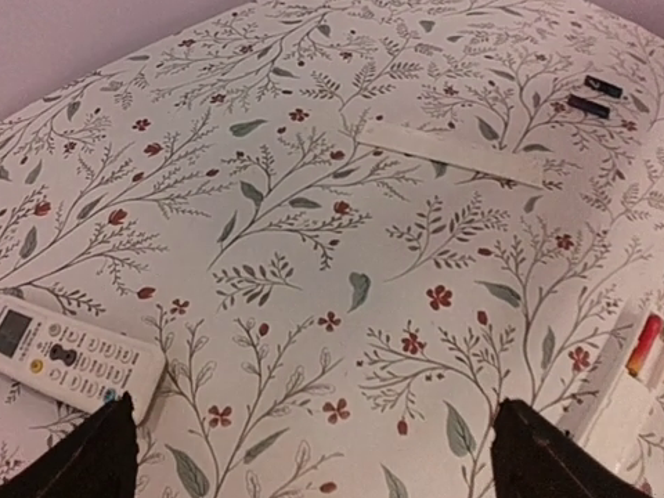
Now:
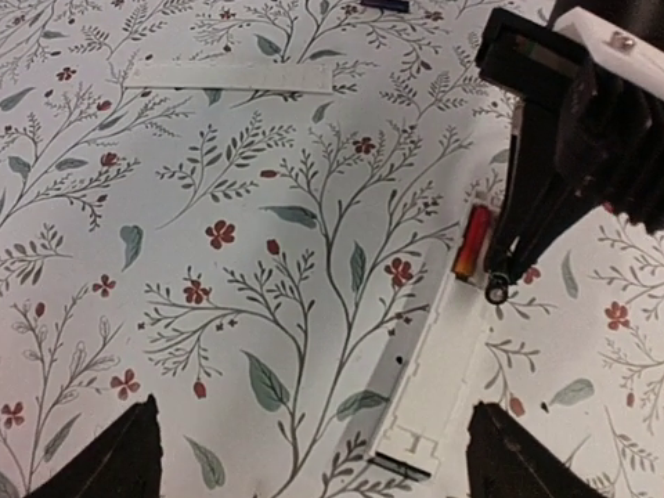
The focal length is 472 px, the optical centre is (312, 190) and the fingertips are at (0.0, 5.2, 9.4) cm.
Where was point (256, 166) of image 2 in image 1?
[475, 243]
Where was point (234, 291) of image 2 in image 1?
[445, 349]
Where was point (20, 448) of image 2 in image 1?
[220, 447]
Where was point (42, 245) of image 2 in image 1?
[271, 272]
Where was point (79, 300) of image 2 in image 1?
[304, 329]
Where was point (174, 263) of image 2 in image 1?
[397, 315]
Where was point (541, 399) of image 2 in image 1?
out of view
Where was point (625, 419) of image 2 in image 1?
out of view
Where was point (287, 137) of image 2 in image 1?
[502, 221]
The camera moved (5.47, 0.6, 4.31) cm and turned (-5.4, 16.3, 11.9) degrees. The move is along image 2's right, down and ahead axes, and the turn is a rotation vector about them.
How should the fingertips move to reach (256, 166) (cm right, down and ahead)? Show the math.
In image 1: (475, 243)
Lens distortion: too large to triangulate
Depth ≈ 27.7 cm
Right of the camera = (x - centre x) × depth / focal length = (256 - 312) × 27.7 / 472 = -3.3 cm
Down from the camera = (y - centre y) × depth / focal length = (166 - 190) × 27.7 / 472 = -1.4 cm
From the fingertips = (right, down, depth) - fingertips = (-3.3, -1.4, 27.7) - (0.0, 5.2, 9.4) = (-3.3, -6.6, 18.3) cm
Would the fingertips close on that exact spot? no
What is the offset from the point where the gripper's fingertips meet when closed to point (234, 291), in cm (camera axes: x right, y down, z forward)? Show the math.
In image 1: (445, 349)
Lens distortion: too large to triangulate
Depth ≈ 22.8 cm
Right of the camera ≈ -3.9 cm
Down from the camera ≈ 5.0 cm
From the fingertips = (right, down, depth) - fingertips = (-3.9, 5.0, 22.8) - (0.0, 5.2, 9.4) = (-3.9, -0.2, 13.4) cm
Would the fingertips close on that exact spot? no
